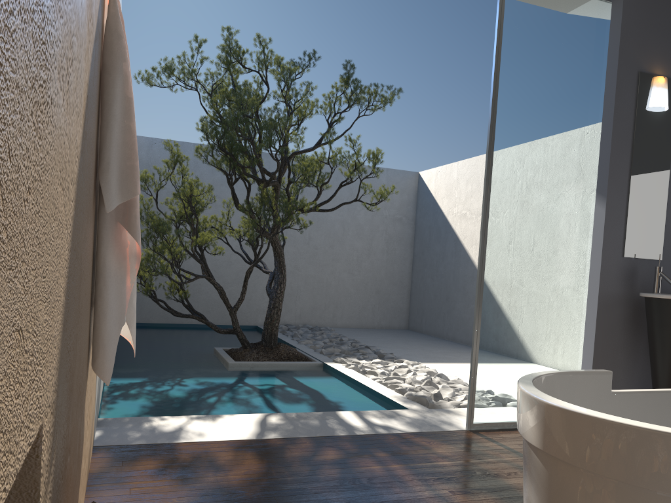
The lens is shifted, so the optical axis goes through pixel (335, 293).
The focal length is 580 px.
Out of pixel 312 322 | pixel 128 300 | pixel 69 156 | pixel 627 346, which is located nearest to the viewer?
pixel 69 156

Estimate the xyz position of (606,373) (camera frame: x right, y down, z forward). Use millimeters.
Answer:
(944, 279, 2019)

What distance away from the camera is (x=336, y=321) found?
974cm

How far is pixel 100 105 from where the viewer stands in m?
2.19

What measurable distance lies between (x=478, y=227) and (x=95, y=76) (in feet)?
23.3

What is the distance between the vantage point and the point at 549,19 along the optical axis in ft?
12.6

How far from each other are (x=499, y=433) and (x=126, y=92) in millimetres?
2972

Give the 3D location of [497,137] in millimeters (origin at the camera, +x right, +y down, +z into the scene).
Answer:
(1051, -1014, 3757)

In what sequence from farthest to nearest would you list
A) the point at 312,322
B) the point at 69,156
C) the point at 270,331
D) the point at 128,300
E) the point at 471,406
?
the point at 312,322, the point at 270,331, the point at 471,406, the point at 128,300, the point at 69,156

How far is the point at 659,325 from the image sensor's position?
12.1 feet

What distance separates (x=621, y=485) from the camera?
4.30ft

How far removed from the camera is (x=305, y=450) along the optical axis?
3.18 m

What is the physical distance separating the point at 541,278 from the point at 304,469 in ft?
6.99

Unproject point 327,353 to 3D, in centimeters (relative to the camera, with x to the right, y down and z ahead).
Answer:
(-9, 70, 666)

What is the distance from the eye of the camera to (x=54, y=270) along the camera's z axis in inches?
38.4

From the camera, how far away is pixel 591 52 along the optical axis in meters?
3.97

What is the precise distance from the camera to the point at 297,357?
6276 mm

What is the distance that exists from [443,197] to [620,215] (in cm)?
536

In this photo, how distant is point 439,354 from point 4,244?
698 centimetres

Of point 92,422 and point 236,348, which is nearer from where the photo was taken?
point 92,422

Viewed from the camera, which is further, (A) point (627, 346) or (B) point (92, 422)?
(A) point (627, 346)

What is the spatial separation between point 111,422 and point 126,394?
0.95m

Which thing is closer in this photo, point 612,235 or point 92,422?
point 92,422
